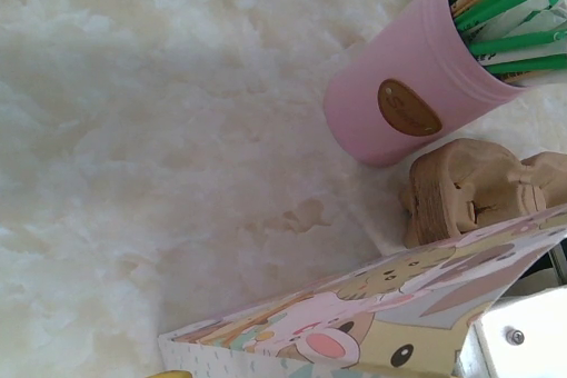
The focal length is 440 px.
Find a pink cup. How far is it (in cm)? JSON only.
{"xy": [403, 87], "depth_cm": 32.0}
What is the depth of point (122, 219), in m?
0.31
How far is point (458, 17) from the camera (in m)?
0.27
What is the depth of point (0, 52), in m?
0.29
